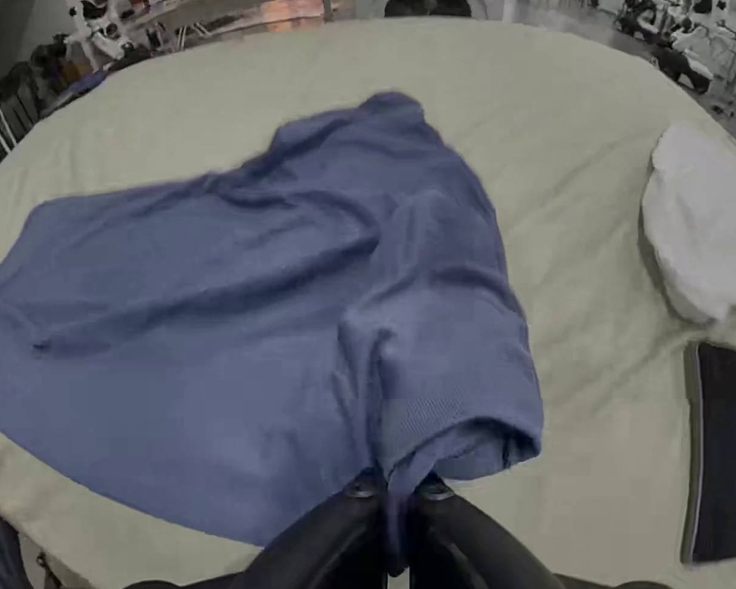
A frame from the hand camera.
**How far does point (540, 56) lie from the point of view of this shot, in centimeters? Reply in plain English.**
The estimated depth of point (540, 56) from the camera is 49.7 centimeters.

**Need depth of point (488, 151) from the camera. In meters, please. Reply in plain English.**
The z-distance from the camera to point (488, 151) is 0.311 meters.

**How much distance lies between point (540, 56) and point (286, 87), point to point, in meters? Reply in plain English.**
The real-world distance between point (540, 56) and point (286, 87) is approximately 0.465 meters.

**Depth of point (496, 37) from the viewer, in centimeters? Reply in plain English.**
From where the picture was taken, point (496, 37) is about 56.7 centimeters away.

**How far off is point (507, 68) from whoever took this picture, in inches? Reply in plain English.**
The distance from the camera to point (507, 68) is 17.6 inches.

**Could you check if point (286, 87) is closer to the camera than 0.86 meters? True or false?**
True

